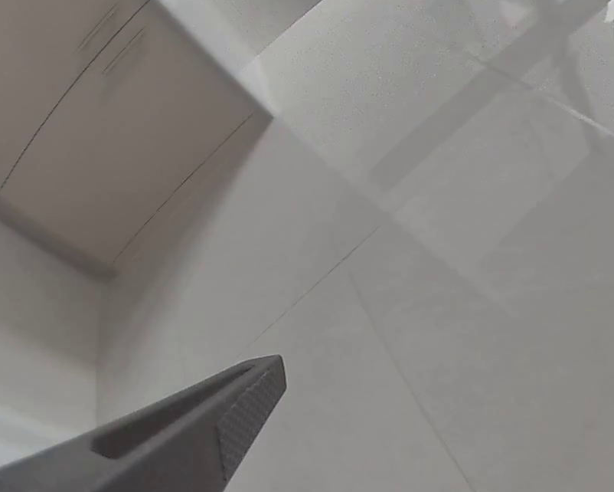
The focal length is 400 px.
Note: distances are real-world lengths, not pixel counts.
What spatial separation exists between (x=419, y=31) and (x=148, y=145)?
0.727 metres

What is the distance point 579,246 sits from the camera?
35.8cm

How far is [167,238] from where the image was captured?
3.665ft

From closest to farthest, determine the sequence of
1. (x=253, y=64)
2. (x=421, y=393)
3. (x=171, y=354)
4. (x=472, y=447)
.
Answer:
(x=472, y=447), (x=421, y=393), (x=171, y=354), (x=253, y=64)

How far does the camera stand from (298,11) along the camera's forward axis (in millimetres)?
1343

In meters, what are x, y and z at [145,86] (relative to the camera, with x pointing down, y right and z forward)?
(-0.353, -0.406, 0.927)

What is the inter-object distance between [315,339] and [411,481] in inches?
9.32

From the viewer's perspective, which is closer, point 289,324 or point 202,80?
point 289,324

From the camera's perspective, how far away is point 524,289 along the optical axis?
1.278ft

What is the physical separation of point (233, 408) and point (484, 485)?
369 millimetres

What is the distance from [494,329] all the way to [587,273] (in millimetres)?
118

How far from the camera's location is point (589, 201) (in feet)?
1.200

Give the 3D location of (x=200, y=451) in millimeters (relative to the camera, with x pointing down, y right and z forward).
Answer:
(38, -22, 76)

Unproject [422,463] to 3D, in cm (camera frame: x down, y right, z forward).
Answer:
(23.5, 10.5, 39.8)

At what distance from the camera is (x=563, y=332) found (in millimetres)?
340

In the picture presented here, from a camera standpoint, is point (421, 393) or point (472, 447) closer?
point (472, 447)

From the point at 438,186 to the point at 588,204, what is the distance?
0.723 feet

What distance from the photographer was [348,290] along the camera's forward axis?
22.66 inches

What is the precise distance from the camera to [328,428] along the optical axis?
0.502 metres

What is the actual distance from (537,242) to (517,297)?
0.227 ft

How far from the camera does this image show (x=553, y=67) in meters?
0.478

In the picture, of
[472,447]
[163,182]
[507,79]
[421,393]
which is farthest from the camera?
[163,182]

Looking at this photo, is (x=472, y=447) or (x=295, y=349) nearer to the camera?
(x=472, y=447)
